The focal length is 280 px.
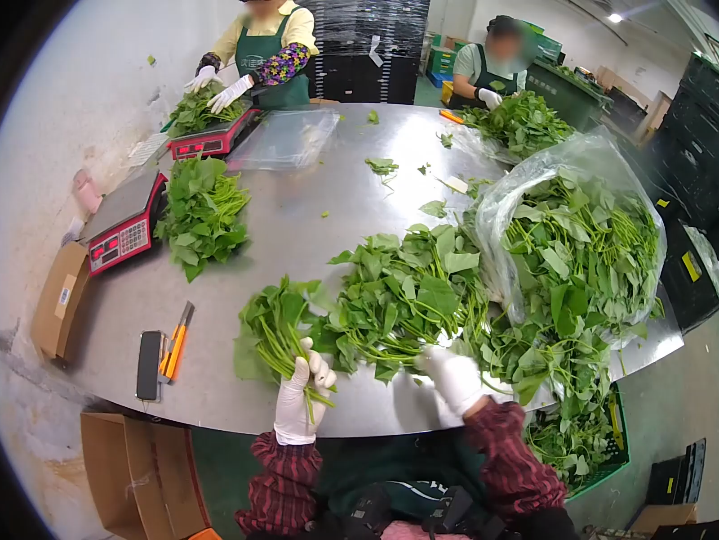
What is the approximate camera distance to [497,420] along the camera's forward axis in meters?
0.298

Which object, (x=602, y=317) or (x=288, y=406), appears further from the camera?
(x=602, y=317)

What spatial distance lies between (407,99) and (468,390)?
8.460 feet

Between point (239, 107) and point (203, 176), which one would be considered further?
point (239, 107)

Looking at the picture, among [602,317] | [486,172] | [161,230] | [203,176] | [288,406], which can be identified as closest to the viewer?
[288,406]

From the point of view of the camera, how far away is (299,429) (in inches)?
12.45

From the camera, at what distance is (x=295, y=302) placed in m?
0.364

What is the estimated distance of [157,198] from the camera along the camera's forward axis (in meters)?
0.743

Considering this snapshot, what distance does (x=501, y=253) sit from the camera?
49.7 centimetres

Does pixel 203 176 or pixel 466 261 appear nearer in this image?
pixel 466 261

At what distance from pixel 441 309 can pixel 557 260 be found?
0.839 feet

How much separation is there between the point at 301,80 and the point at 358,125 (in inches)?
18.73

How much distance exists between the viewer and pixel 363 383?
481mm

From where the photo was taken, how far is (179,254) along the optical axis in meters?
0.608

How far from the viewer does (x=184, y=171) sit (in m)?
0.563

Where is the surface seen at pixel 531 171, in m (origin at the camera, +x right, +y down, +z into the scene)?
(0.392, -0.238, 0.525)

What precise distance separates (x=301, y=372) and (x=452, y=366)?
20.7cm

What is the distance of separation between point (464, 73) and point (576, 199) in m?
1.098

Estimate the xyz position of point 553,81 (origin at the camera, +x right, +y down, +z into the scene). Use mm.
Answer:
(1702, -1811, 1620)

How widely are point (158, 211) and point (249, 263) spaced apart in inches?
18.32

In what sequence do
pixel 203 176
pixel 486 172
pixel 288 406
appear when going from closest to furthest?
pixel 288 406
pixel 203 176
pixel 486 172

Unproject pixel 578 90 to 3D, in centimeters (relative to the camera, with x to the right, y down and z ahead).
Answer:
(186.1, -167.0, 147.3)

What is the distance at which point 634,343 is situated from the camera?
47.8cm
